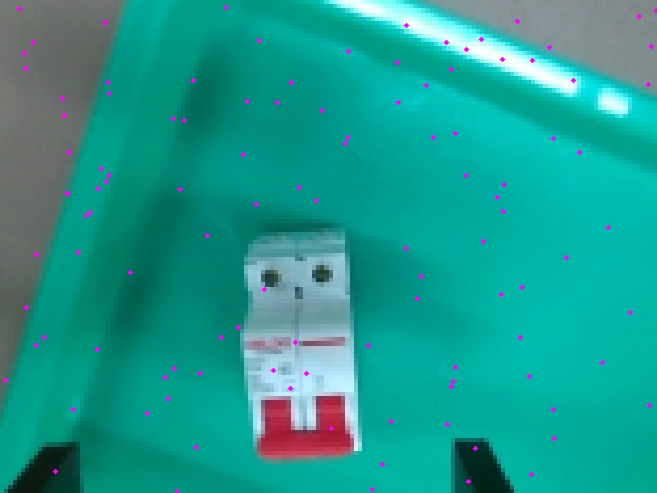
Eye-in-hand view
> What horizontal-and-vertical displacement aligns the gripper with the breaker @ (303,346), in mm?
right by 9 / up by 6
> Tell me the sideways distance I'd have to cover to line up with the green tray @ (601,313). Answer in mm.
right by 131
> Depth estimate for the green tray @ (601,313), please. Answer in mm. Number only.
291
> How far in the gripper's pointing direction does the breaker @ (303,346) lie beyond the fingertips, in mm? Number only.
67
